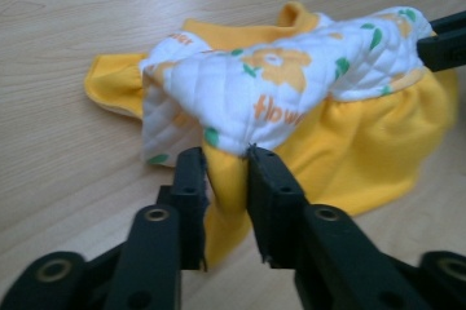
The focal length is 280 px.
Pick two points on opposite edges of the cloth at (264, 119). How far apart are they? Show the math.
Physical size ≈ 16.8 cm
Opposite edges: (147, 161), (422, 65)
Size in the image = √((422 − 147)² + (161 − 65)²) = 291 px
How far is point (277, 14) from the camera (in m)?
0.259
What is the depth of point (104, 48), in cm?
20.5
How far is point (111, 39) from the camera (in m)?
0.210
